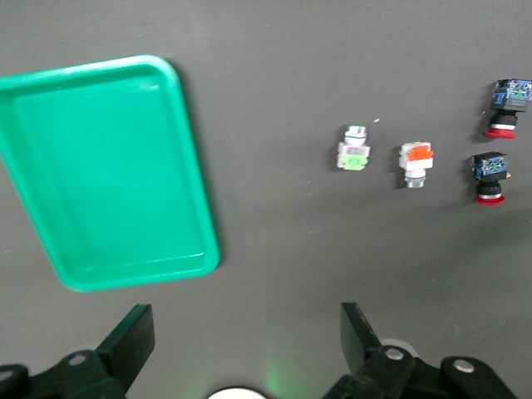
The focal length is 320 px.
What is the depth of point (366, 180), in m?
0.495
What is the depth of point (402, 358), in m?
0.102
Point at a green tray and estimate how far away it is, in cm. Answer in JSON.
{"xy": [96, 145], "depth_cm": 46.6}
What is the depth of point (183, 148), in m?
0.442
